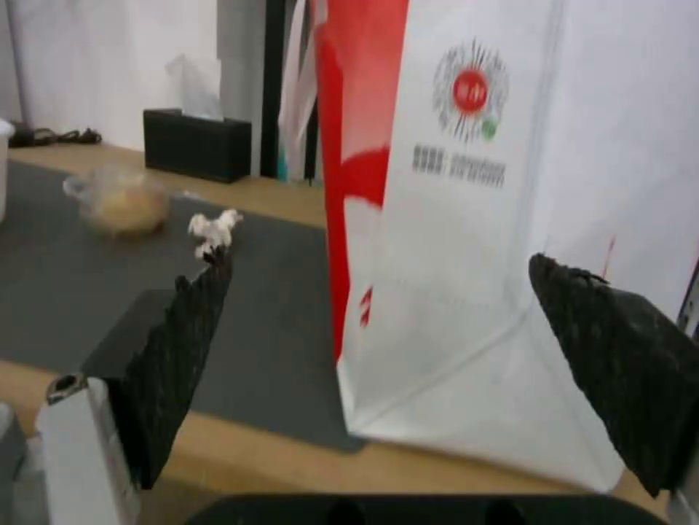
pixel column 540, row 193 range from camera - 218 mm
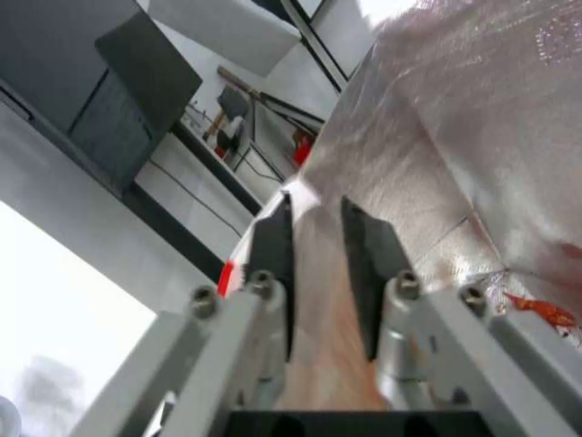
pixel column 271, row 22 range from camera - 1356 mm
